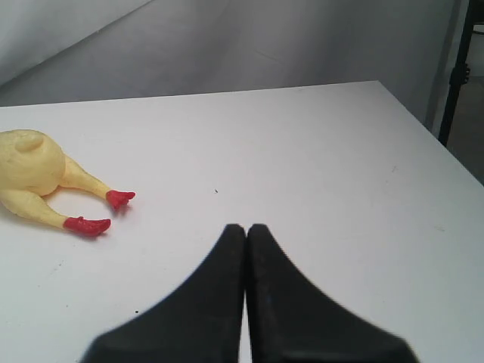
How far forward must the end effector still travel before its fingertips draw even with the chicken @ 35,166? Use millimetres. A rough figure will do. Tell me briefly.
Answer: Close to 280 millimetres.
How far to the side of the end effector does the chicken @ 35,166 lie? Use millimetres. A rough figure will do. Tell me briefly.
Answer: Approximately 218 millimetres left.
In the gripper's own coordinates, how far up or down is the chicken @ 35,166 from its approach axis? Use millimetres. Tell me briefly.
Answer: Shift 68 millimetres down.
